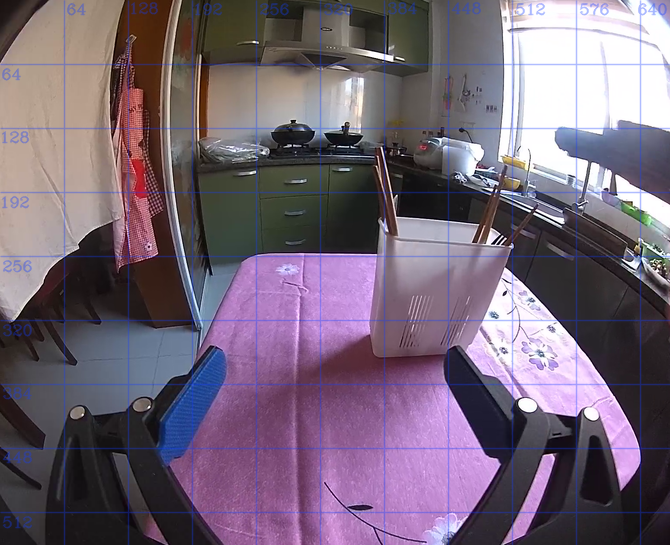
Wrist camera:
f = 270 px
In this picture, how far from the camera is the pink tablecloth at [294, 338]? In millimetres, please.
334 millimeters.
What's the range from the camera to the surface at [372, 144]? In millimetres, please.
2143 millimeters.
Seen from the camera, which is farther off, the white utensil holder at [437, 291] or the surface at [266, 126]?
The surface at [266, 126].
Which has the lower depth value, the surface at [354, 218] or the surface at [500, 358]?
The surface at [500, 358].
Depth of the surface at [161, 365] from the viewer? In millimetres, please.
1058 millimeters.
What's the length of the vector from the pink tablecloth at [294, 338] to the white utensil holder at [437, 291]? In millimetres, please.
187 millimeters.
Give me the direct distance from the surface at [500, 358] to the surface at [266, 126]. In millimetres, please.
2168 millimeters.
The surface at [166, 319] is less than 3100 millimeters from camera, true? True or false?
True.
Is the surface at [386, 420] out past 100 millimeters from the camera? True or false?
True.
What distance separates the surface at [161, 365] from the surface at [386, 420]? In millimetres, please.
1266 millimeters.
